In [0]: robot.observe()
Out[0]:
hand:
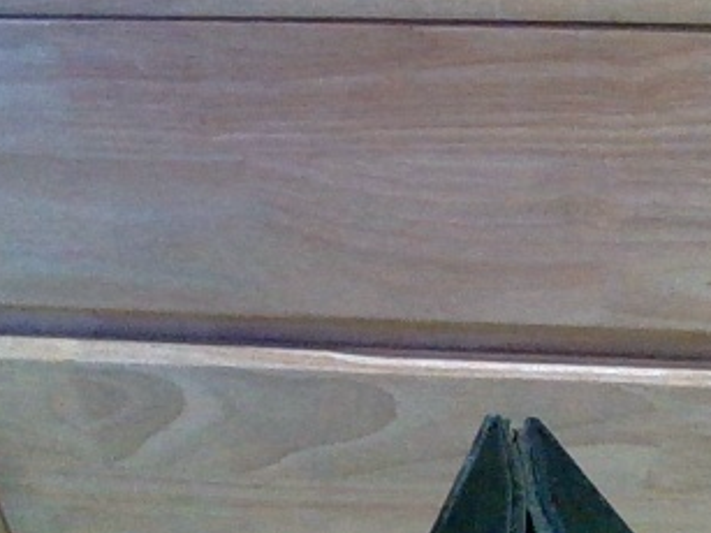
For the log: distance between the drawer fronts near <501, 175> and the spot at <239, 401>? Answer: ~6.7 inches
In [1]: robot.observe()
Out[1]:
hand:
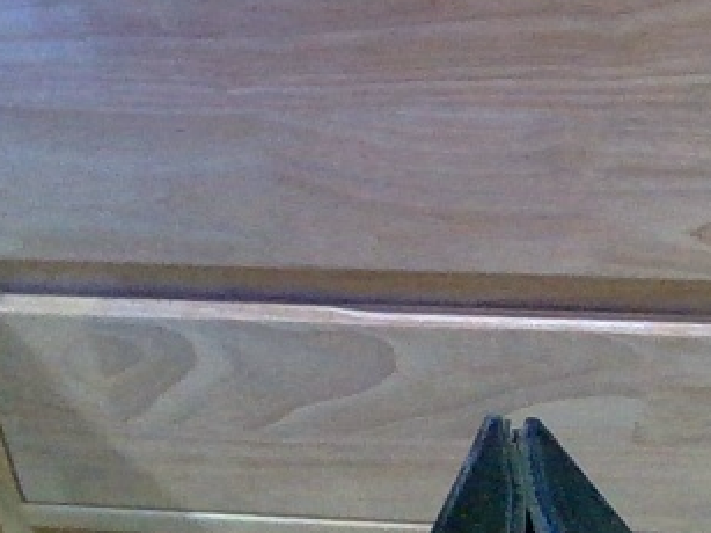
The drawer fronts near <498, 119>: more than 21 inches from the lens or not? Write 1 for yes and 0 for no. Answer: 0
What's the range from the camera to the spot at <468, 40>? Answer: That's 13.6 inches.
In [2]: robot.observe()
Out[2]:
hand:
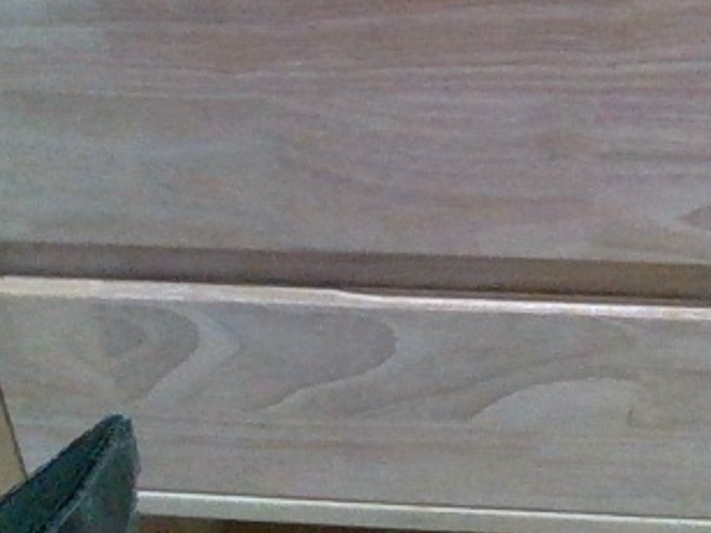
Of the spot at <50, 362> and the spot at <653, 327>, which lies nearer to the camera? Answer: I'd say the spot at <653, 327>.
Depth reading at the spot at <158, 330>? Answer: About 18.3 inches.
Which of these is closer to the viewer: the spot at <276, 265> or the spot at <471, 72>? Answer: The spot at <471, 72> is nearer the lens.
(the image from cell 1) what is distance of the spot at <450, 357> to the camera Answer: About 17.1 inches.
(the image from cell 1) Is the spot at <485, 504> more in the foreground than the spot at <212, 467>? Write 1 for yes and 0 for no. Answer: 1
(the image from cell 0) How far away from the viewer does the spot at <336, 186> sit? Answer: It's about 13.8 inches away.
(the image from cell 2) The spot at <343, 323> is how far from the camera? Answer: 17.5 inches from the camera.
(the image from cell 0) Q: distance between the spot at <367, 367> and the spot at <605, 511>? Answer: Looks like 12.9 inches.
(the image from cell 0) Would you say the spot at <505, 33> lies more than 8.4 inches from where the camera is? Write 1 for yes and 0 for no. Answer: 1
